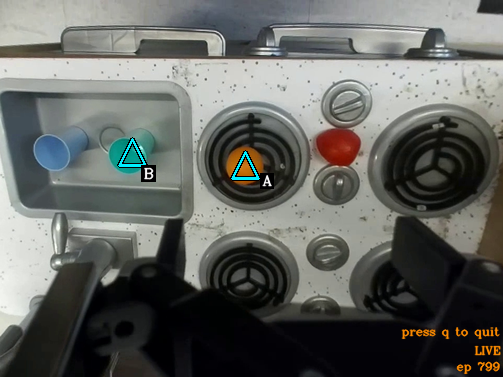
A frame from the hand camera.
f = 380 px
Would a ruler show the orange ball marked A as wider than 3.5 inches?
Nope
